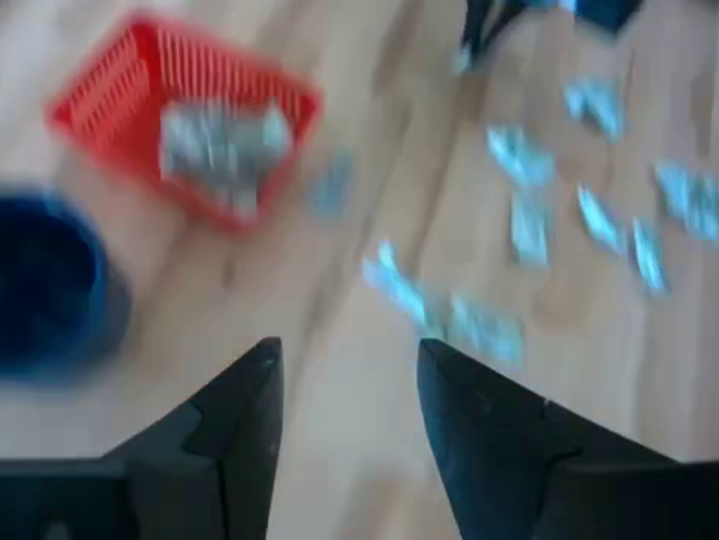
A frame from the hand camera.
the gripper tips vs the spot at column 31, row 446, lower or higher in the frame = higher
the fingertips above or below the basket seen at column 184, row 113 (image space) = below
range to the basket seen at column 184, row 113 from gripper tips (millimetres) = 288
